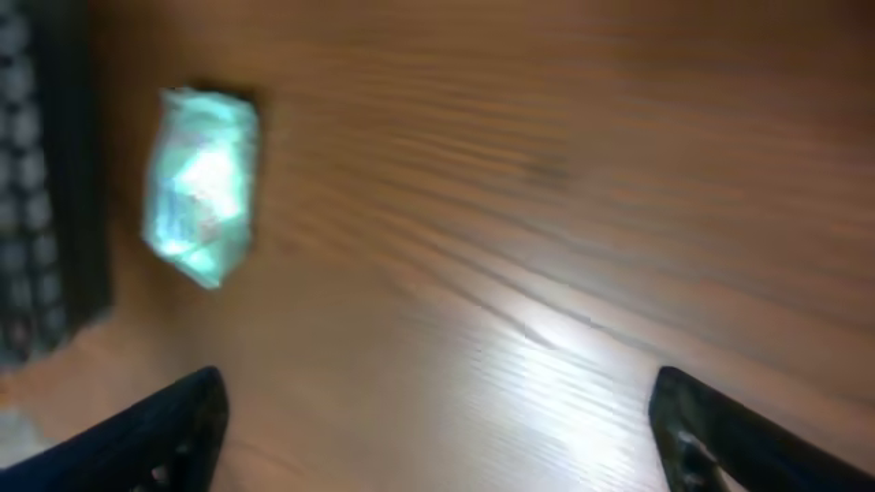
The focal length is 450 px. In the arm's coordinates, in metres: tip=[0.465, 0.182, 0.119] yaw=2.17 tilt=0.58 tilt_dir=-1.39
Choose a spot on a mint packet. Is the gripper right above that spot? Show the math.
Mint packet: at (201, 166)
Where the gripper would land: (578, 272)
Error right in the image ≈ -0.242 m
Error up in the image ≈ 0.044 m
Image right, in the arm's axes = (cos(yaw), sin(yaw)) = (cos(2.17), sin(2.17)) = (-0.564, 0.826)
Image up, in the arm's axes = (-sin(yaw), cos(yaw)) = (-0.826, -0.564)
Move = error right × image right + error up × image up = -0.242 × (-0.564, 0.826) + 0.044 × (-0.826, -0.564) = (0.100, -0.225) m
Target = tip + move = (0.465, 0.182) + (0.100, -0.225) = (0.565, -0.043) m
Length of the move = √(0.100² + (-0.225)²) = 0.246 m
Lined up (within 0.02 m)? 0.246 ≥ 0.02, so no
